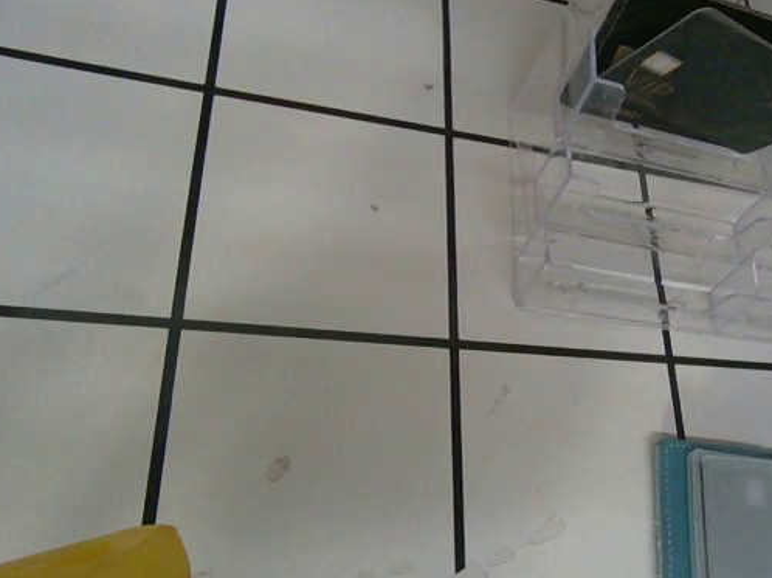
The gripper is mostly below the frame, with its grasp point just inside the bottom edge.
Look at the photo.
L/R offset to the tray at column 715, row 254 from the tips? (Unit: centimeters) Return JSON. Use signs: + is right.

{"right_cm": 11.3}

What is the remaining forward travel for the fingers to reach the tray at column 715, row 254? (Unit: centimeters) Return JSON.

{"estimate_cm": 21.8}

